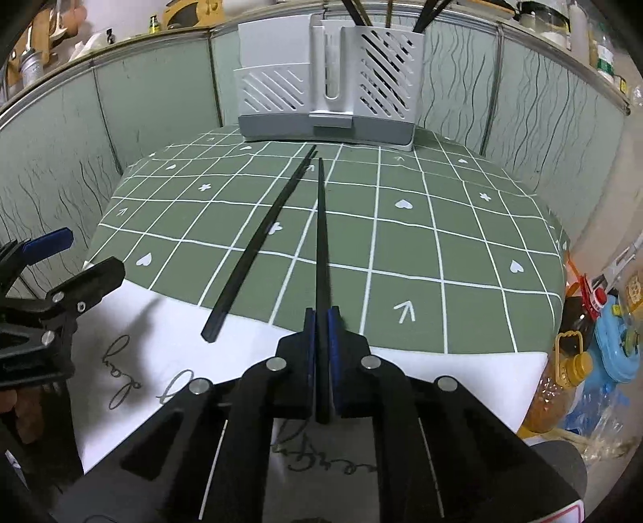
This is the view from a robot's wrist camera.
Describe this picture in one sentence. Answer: Black robot grippers reach over a green and white checked cloth with dark chopsticks and a white utensil caddy on it, with bottles off to the right.
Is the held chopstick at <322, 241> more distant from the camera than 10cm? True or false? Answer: true
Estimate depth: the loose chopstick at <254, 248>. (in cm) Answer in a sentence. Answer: That's 16cm.
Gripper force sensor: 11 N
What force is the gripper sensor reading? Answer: The gripper force sensor reads 11 N.
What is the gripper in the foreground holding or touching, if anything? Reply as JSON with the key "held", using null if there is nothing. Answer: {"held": "black chopstick"}
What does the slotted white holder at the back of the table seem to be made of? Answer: It seems to be made of plastic.
